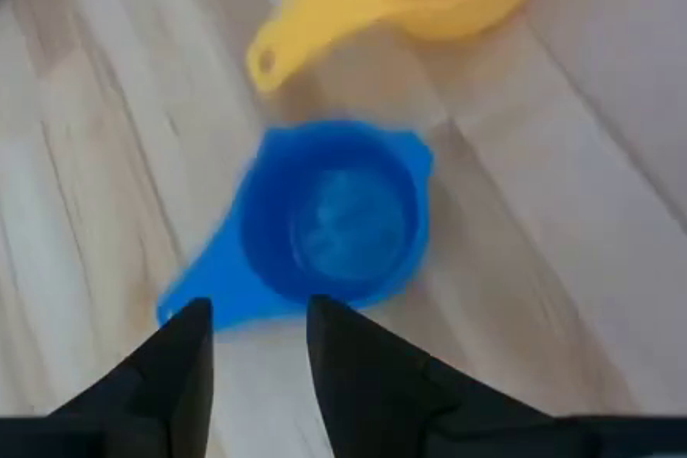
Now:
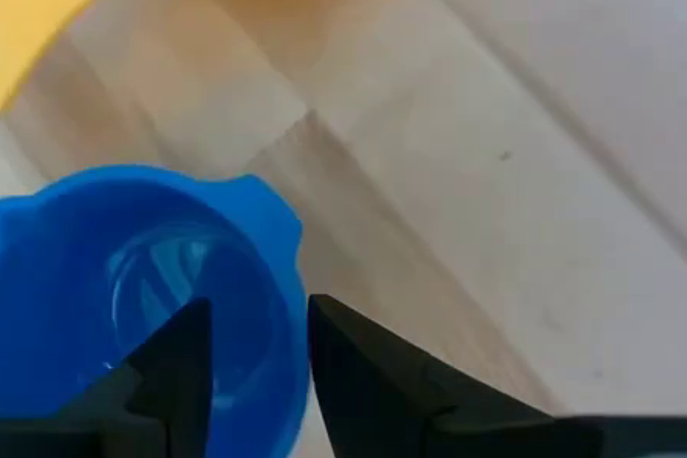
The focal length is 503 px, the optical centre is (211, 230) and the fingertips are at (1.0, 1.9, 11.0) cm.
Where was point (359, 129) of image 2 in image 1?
[481, 130]
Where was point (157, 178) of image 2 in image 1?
[358, 131]
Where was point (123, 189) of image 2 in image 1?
[339, 134]
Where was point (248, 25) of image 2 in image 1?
[424, 62]
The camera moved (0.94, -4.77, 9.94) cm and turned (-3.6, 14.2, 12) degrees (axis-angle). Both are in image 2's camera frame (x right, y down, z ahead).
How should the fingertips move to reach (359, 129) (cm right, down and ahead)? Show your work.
Match in image 1: (481, 130)
Lens distortion: small
With the camera's turn undone = (481, 130) rotated by (3.6, -14.2, -12) degrees = (314, 69)
Disparity in y = 69 - 129 = -60 px
Pixels from centre = 69 - 230 = -161 px
Depth = (focal length * move down - pixels from centre * move ahead) / disparity = (503 * (-4.77) - (-161) * 9.94) / (-60) = (-2399.31 - (-1600.34)) / (-60) = -798.97 / (-60) = 13.3 cm
Right of the camera = (x - centre x) * depth / focal length = (359 - 211) * 13.3 / 503 = 3.9 cm
Down from the camera = (y - centre y) * depth / focal length = (129 - 230) * 13.3 / 503 = -2.7 cm
Offset = (right, down, depth) - fingertips = (3.9, -2.7, 13.3) - (1.0, 1.9, 11.0) = (2.9, -4.6, 2.3) cm
Between the fingers? no
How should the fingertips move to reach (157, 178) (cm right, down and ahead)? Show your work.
Match in image 1: (358, 131)
Lens distortion: small
With the camera's turn undone = (358, 131) rotated by (3.6, -14.2, -12) degrees = (205, 87)
Disparity in y = 87 - 178 = -91 px
Pixels from centre = 87 - 230 = -143 px
Depth = (focal length * move down - pixels from centre * move ahead) / disparity = (503 * (-4.77) - (-143) * 9.94) / (-91) = (-2399.31 - (-1421.42)) / (-91) = -977.89 / (-91) = 10.7 cm
Right of the camera = (x - centre x) * depth / focal length = (157 - 211) * 10.7 / 503 = -1.1 cm
Down from the camera = (y - centre y) * depth / focal length = (178 - 230) * 10.7 / 503 = -1.1 cm
Offset = (right, down, depth) - fingertips = (-1.1, -1.1, 10.7) - (1.0, 1.9, 11.0) = (-2.1, -3.0, -0.3) cm
Between the fingers? no
